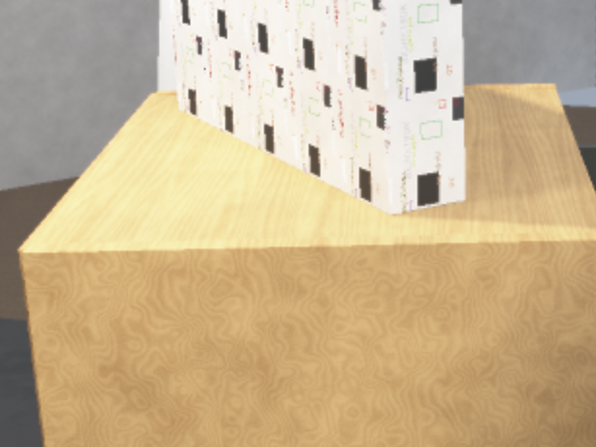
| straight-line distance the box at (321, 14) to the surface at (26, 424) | 67 cm. |
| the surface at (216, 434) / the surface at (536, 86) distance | 44 cm. |
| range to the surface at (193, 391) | 78 cm. |
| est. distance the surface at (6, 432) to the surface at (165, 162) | 51 cm. |
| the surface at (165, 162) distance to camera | 93 cm. |
